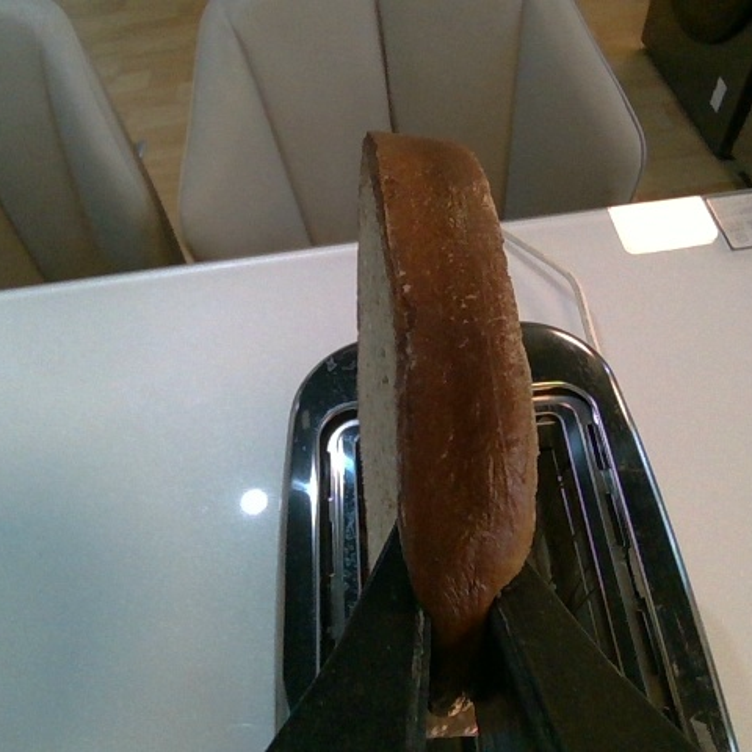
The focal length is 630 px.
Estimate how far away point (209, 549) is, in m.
0.446
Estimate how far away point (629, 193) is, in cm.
65.6
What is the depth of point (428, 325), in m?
0.083
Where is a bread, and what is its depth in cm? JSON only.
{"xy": [447, 419], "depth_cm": 7.8}
